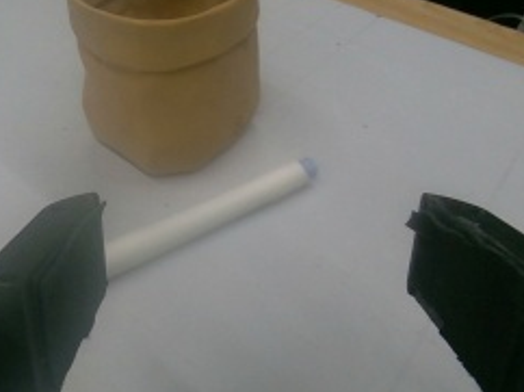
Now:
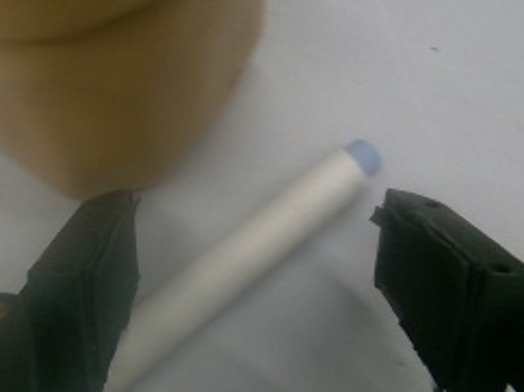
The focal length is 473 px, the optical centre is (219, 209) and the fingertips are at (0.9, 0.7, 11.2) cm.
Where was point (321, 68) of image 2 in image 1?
[293, 129]
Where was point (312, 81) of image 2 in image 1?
[287, 134]
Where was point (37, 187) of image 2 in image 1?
[130, 168]
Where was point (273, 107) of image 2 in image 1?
[262, 144]
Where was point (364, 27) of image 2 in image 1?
[324, 112]
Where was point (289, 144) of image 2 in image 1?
[269, 162]
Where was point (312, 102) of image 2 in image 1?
[284, 143]
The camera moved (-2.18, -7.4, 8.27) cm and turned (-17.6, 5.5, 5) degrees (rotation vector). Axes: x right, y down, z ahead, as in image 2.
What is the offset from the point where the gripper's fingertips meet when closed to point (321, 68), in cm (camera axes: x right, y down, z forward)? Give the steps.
Same point in image 1: (293, 129)
Lens distortion: small
Corrected for the turn = (293, 129) rotated by (17.6, -5.5, -5) degrees = (238, -37)
Shift in y = -37 - 68 = -105 px
Pixels from centre = -37 - 209 = -246 px
Depth = (focal length · move down - pixels from centre · move ahead) / shift = (473 · (-7.4) - (-246) · 8.27) / (-105) = (-3500.2 - (-2034.42)) / (-105) = -1465.78 / (-105) = 14.0 cm
Right of the camera = (x - centre x) · depth / focal length = (321 - 219) · 14.0 / 473 = 3.0 cm
Down from the camera = (y - centre y) · depth / focal length = (68 - 209) · 14.0 / 473 = -4.2 cm
From the fingertips = (right, down, depth) - fingertips = (3.0, -4.2, 14.0) - (0.9, 0.7, 11.2) = (2.1, -4.9, 2.8) cm
Would the fingertips close on that exact spot? no
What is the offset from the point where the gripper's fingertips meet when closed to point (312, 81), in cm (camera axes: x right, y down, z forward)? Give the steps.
Same point in image 1: (287, 134)
Lens distortion: small
Corrected for the turn = (287, 134) rotated by (17.6, -5.5, -5) degrees = (231, -31)
Shift in y = -31 - 81 = -112 px
Pixels from centre = -31 - 209 = -240 px
Depth = (focal length · move down - pixels from centre · move ahead) / shift = (473 · (-7.4) - (-240) · 8.27) / (-112) = (-3500.2 - (-1984.8)) / (-112) = -1515.4 / (-112) = 13.5 cm
Right of the camera = (x - centre x) · depth / focal length = (312 - 219) · 13.5 / 473 = 2.7 cm
Down from the camera = (y - centre y) · depth / focal length = (81 - 209) · 13.5 / 473 = -3.7 cm
From the fingertips = (right, down, depth) - fingertips = (2.7, -3.7, 13.5) - (0.9, 0.7, 11.2) = (1.8, -4.4, 2.3) cm
Would the fingertips close on that exact spot? no
